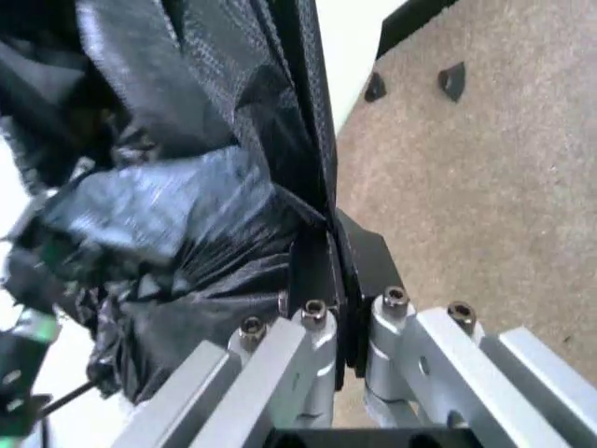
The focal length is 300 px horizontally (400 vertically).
Question: Which is the far one, the spot at pixel (516,129) or the spot at pixel (553,301)?
Answer: The spot at pixel (516,129).

Question: Which of these is closer to the viewer: the spot at pixel (404,126) or the spot at pixel (426,293)?
Answer: The spot at pixel (426,293).

Question: How far does the camera sit from the spot at pixel (490,127) (metres)?
Answer: 0.443 m.

Question: what depth is the spot at pixel (524,195) at
[metres]
Answer: 0.402 m.

Question: Tell me how far into the scene the spot at pixel (516,271) sits, measured from the camera. [metres]
Answer: 0.394 m.

Question: How far off is the spot at pixel (516,129) from the spot at pixel (490,127) (metres)?
Answer: 0.033 m.

